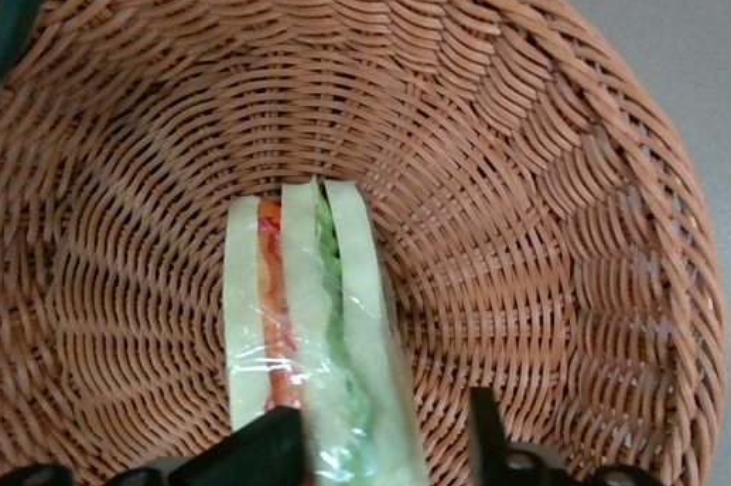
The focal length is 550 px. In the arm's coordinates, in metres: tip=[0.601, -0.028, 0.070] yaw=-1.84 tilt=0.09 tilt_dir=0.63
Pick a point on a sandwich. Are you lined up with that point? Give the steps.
Sandwich: pixel (317, 331)
Spot straight below the gripper: (385, 413)
Gap right in the image ≈ -0.019 m
Gap up in the image ≈ 0.026 m
Image right, in the arm's axes = (cos(yaw), sin(yaw)) = (cos(-1.84), sin(-1.84)) = (-0.266, -0.964)
Image up, in the arm's axes = (-sin(yaw), cos(yaw)) = (0.964, -0.266)
Move = gap right × image right + gap up × image up = -0.019 × (-0.266, -0.964) + 0.026 × (0.964, -0.266) = (0.030, 0.011) m
Goal = tip + move = (0.601, -0.028) + (0.030, 0.011) = (0.631, -0.017) m
Length of the move = √(0.030² + 0.011²) = 0.032 m
Lined up (within 0.02 m)? 0.032 ≥ 0.02, so no
